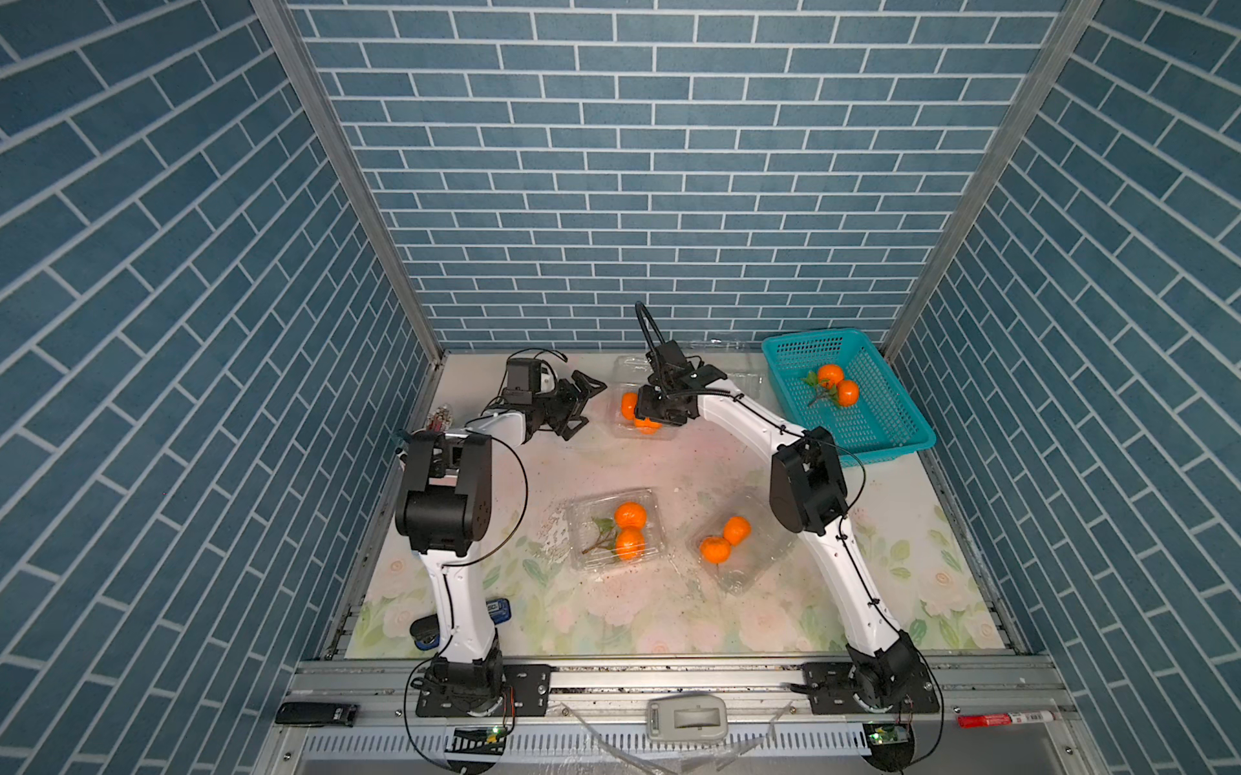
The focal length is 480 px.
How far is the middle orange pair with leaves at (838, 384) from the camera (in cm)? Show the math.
Opposite edges: (816, 370), (859, 397)
Actual size ≈ 11.3 cm
Size in the image = √((859 − 816)² + (397 − 370)²) = 51 px
Distance = focal length × actual size / size in the image = 480 × 11.3 / 51 = 106.4 cm
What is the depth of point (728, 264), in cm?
106.4
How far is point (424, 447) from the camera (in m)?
0.567
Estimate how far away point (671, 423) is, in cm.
96.3
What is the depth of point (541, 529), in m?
0.928
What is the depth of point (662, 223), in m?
0.991
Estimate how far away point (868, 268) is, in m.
1.084
